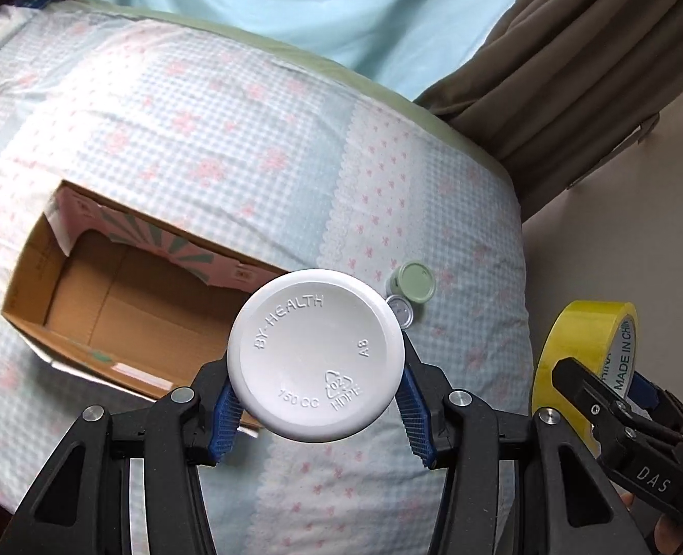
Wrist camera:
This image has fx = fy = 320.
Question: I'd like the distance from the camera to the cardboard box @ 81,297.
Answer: 30.3 cm

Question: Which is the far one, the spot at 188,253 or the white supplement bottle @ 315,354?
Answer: the spot at 188,253

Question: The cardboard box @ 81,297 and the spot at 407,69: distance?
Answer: 99.2 cm

